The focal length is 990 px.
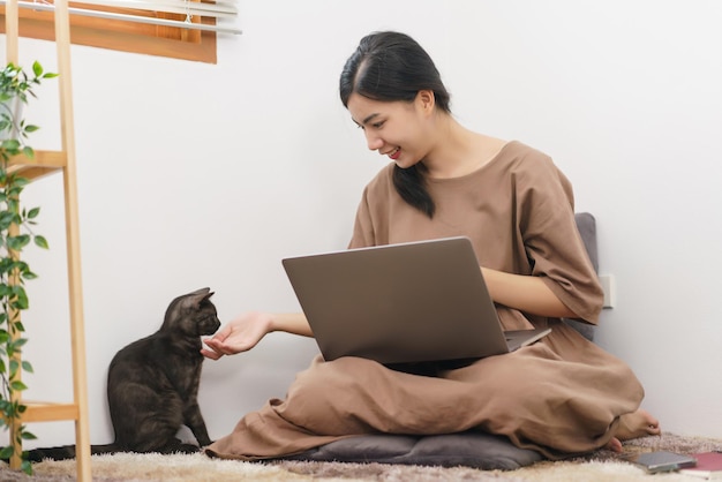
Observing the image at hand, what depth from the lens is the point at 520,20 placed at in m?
2.47

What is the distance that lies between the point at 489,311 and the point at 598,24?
3.00 ft

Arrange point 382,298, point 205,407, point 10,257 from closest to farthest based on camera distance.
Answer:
point 10,257
point 382,298
point 205,407

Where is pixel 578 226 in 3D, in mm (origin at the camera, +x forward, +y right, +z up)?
(2197, 483, 32)

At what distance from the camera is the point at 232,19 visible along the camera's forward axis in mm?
2262

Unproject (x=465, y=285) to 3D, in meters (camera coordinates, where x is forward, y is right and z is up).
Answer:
(1.66, 0.18, -0.07)

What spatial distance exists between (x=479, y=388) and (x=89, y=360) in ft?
2.65

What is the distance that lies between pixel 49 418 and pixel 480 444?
27.8 inches

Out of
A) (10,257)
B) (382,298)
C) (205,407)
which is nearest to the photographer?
(10,257)

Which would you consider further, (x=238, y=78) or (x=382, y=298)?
(x=238, y=78)

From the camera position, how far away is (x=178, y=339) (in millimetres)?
2010

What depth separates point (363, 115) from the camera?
6.55 feet

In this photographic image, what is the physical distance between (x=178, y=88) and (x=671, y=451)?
126cm

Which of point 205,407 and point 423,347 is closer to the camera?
point 423,347

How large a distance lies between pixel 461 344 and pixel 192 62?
2.99ft

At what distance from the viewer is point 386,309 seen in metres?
1.73

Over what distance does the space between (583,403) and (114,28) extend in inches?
49.3

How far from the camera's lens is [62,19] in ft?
4.84

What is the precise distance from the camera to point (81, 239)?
1.99m

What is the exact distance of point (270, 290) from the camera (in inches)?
89.4

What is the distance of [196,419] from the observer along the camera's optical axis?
2.04m

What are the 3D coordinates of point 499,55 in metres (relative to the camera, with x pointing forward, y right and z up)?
(2.53, 0.36, 0.47)
